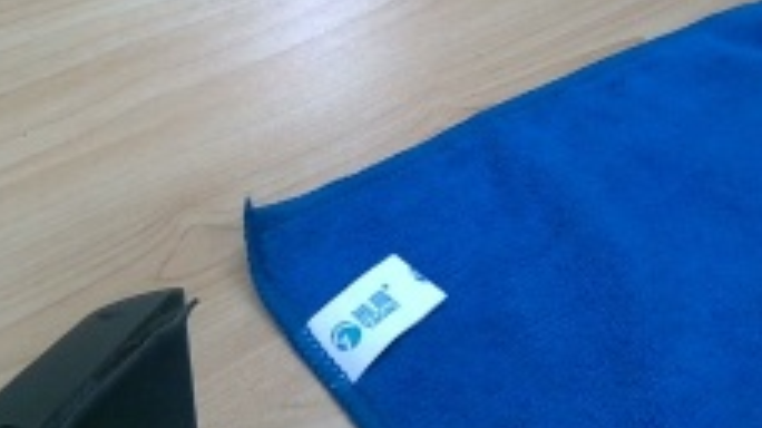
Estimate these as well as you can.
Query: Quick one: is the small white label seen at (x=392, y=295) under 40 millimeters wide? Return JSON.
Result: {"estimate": true}
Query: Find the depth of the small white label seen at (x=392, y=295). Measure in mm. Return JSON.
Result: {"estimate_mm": 198}
